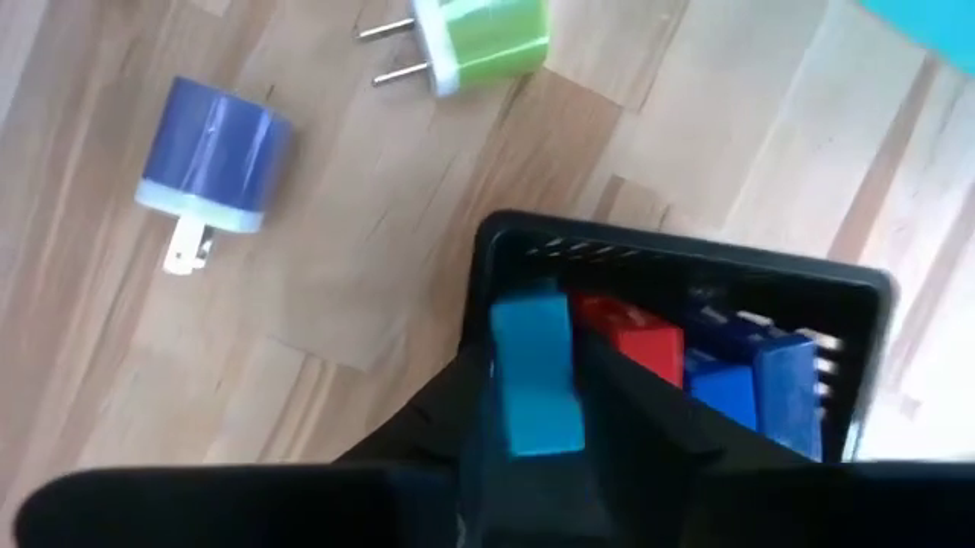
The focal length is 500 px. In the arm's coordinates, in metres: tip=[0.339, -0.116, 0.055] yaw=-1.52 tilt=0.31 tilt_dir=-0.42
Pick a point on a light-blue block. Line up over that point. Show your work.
Light-blue block: at (529, 317)
Where the gripper would land: (545, 357)
Offset right in the picture ≈ -0.005 m
Offset up in the picture ≈ 0.010 m
Picture right, in the arm's axes = (cos(yaw), sin(yaw)) = (cos(-1.52), sin(-1.52)) = (0.051, -0.999)
Picture up, in the arm's axes = (-sin(yaw), cos(yaw)) = (0.999, 0.051)
Move = offset right × picture right + offset up × picture up = -0.005 × (0.051, -0.999) + 0.010 × (0.999, 0.051) = (0.010, 0.006) m
New position = tip + move = (0.339, -0.116) + (0.010, 0.006) = (0.349, -0.110) m
Distance to move = √(0.010² + 0.006²) = 0.012 m
Lined up to begin with (within 0.02 m)? 0.012 < 0.02, so yes
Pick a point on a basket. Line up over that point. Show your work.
Basket: at (824, 299)
Where the gripper would land: (545, 357)
Offset right in the picture ≈ 0.083 m
Offset up in the picture ≈ 0.009 m
Picture right, in the arm's axes = (cos(yaw), sin(yaw)) = (cos(-1.52), sin(-1.52)) = (0.051, -0.999)
Picture up, in the arm's axes = (-sin(yaw), cos(yaw)) = (0.999, 0.051)
Move = offset right × picture right + offset up × picture up = 0.083 × (0.051, -0.999) + 0.009 × (0.999, 0.051) = (0.013, -0.082) m
New position = tip + move = (0.339, -0.116) + (0.013, -0.082) = (0.352, -0.198) m
Distance to move = √(0.013² + (-0.082)²) = 0.083 m
Lined up to begin with (within 0.02 m)? 0.083 ≥ 0.02, so no
